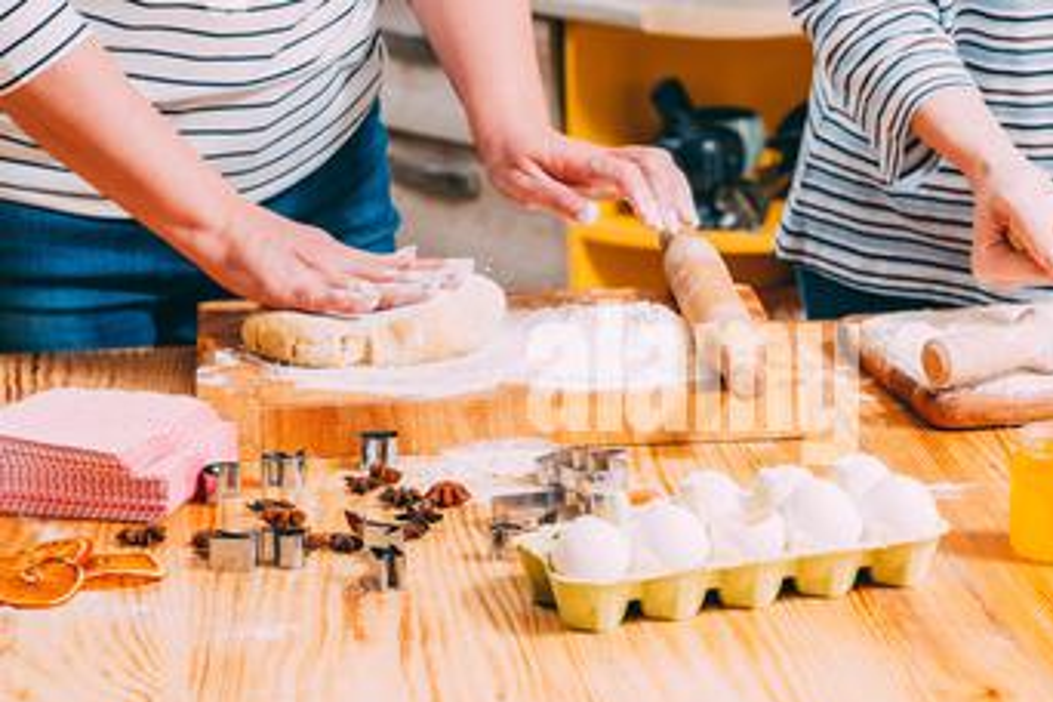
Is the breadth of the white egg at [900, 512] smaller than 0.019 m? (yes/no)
no
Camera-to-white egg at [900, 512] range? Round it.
2.0 m
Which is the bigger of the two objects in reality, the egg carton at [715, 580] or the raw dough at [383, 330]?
the egg carton
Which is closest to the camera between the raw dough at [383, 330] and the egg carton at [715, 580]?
the egg carton
